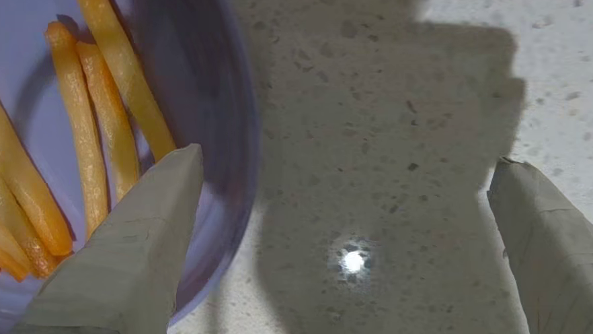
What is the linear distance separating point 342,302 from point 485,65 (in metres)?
0.110

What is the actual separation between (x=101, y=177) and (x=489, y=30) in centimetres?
14.3

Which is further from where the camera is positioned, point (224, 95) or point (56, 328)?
point (224, 95)

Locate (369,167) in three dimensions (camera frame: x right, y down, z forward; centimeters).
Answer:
(2.7, 0.0, 16.0)

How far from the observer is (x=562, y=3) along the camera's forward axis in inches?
5.20

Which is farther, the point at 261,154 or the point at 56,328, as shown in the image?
the point at 261,154

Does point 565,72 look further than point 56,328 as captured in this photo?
Yes

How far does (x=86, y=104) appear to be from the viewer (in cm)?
15.1

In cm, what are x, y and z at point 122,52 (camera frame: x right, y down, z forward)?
(-5.7, -3.7, 14.4)

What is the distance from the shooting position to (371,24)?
0.463ft

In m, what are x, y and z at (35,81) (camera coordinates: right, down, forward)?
(-0.091, -0.030, 0.153)

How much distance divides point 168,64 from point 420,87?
8.5cm

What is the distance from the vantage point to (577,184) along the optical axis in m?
0.151

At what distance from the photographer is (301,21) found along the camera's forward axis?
0.471 feet

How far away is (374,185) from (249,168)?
0.158 ft

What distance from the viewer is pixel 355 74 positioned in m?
0.148

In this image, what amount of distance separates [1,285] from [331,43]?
165 mm

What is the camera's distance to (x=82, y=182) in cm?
16.1

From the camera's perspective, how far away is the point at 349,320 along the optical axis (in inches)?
7.35

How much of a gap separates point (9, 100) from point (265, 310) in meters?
0.129

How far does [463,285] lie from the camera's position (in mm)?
173
